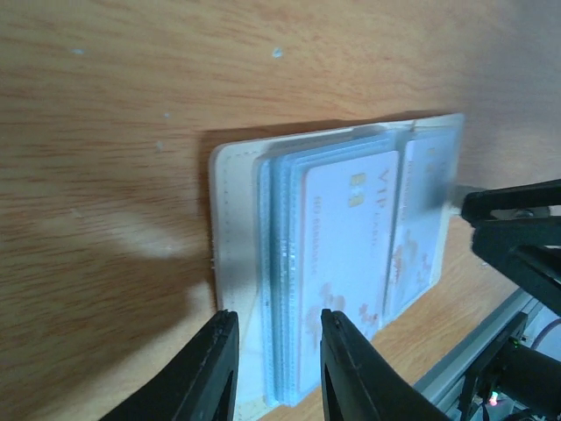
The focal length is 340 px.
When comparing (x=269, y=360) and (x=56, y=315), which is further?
(x=269, y=360)

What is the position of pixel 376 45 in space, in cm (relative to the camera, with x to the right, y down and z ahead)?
(3.7, -6.1, 12.7)

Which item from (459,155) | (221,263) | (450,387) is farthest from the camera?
(450,387)

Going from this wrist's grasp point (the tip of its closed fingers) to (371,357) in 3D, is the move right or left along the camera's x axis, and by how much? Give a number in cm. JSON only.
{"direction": "right", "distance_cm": 1.8}

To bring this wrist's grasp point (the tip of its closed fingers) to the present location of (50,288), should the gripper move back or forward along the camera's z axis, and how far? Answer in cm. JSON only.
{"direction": "back", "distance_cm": 2.1}

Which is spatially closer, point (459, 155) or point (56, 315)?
point (56, 315)

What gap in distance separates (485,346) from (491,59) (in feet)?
0.999

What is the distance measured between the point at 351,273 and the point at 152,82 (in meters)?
0.094

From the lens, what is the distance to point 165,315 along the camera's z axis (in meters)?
0.095

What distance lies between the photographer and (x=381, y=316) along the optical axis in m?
0.162

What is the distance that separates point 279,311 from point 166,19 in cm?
8.8

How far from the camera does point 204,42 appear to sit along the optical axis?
0.273ft

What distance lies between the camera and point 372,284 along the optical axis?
0.146m

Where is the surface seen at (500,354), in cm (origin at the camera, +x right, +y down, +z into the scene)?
(25.2, 16.6, 38.5)

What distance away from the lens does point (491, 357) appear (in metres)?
0.365

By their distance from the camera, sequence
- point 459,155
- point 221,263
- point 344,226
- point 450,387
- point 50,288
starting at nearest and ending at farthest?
1. point 50,288
2. point 221,263
3. point 344,226
4. point 459,155
5. point 450,387

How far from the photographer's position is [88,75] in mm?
69

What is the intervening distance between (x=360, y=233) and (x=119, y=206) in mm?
84

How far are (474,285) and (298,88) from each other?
271mm

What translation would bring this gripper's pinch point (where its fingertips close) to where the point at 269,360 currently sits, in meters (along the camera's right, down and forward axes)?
(-0.003, 0.020, 0.025)

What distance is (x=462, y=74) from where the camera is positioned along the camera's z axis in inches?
7.06

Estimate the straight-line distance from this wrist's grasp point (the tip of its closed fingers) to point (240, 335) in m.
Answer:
0.021

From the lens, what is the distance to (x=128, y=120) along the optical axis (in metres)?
0.076

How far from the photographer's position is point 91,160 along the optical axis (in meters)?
0.073

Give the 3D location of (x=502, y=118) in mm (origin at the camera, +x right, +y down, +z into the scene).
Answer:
(157, -62, 238)

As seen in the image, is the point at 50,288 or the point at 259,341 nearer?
the point at 50,288
